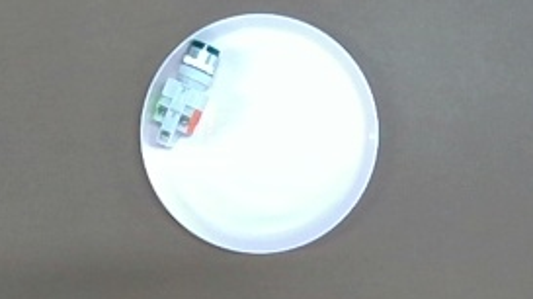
Q: How broad is the plate?
A: 18.4 cm wide.
Q: Depth estimate for the plate, please.
A: 59.9 cm.
